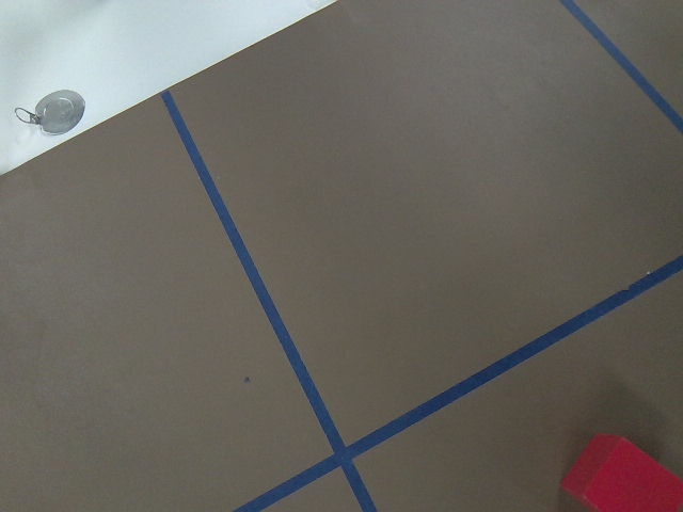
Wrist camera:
The spot at pixel 234,149 — depth in metres?
=> 0.489 meters
Work out how far the spot at pixel 548,324 is from the camera's viewpoint. (in metres)
=> 0.408 meters
Range to the spot at pixel 54,386 in metres?
=> 0.438 meters
How long would a straight line from the spot at pixel 548,324 to the spot at pixel 178,233 be in metres?
=> 0.339 meters
Estimate depth: the spot at pixel 392,248. (in metres)
=> 0.442 meters
Please report the distance between the lens and the spot at pixel 197,203. (in metres)
=> 0.476 meters
